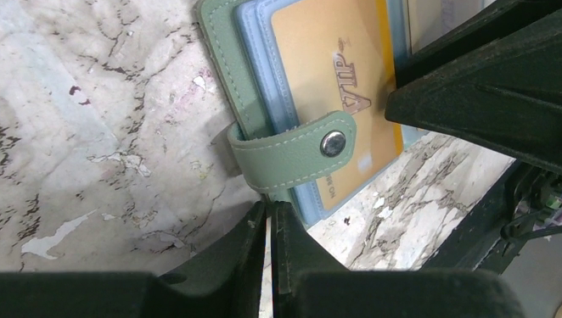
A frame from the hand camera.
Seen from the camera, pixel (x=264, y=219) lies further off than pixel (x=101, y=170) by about 0.020 m.
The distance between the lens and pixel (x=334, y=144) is 0.123 m.
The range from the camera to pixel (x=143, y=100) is 0.112 m.
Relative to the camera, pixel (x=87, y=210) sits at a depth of 0.111 m.
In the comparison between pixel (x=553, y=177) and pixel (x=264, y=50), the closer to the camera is pixel (x=264, y=50).
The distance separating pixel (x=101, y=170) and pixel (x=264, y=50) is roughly 0.063 m.
